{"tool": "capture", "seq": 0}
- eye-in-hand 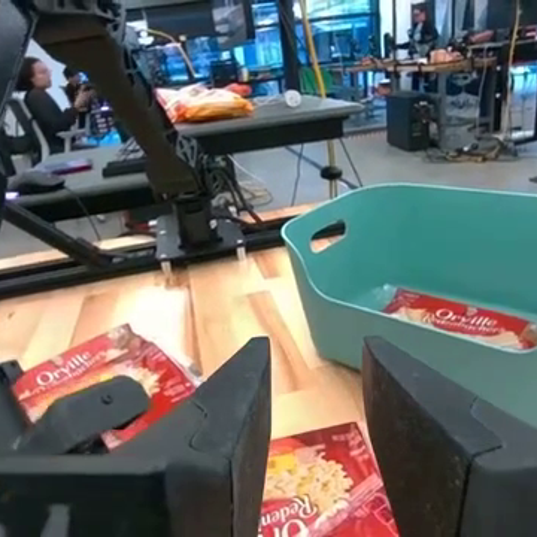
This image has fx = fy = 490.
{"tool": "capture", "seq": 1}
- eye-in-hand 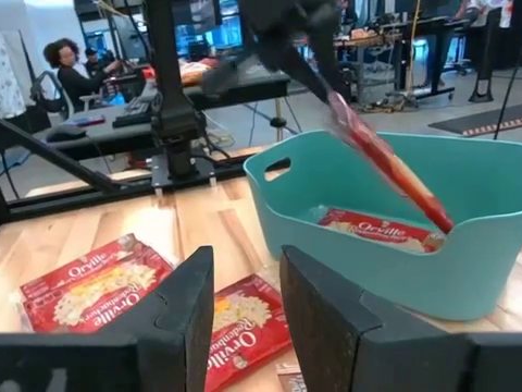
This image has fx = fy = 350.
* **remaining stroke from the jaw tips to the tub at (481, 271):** 139 millimetres
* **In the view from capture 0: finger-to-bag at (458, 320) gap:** 360 millimetres
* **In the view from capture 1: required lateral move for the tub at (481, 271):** right
